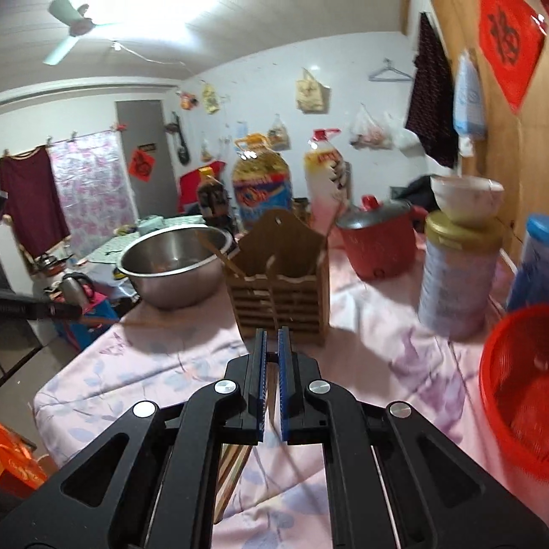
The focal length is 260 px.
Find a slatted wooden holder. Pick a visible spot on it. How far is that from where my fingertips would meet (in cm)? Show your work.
Where the fingertips would meet: at (275, 342), depth ≈ 12.9 cm
Slatted wooden holder: at (283, 258), depth ≈ 39.3 cm
Forward = object depth - fingertip depth = 39.3 - 12.9 = 26.4 cm
Right of the fingertips ≈ 1.4 cm
Down from the fingertips ≈ -5.5 cm
Straight-line distance = √(forward² + right² + down²) = √(26.4² + 1.4² + (-5.5)²) = 27.0 cm
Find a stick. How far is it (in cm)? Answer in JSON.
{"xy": [213, 248], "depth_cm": 34.8}
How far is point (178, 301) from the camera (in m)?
0.516
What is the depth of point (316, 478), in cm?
20.1
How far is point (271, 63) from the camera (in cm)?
210.1
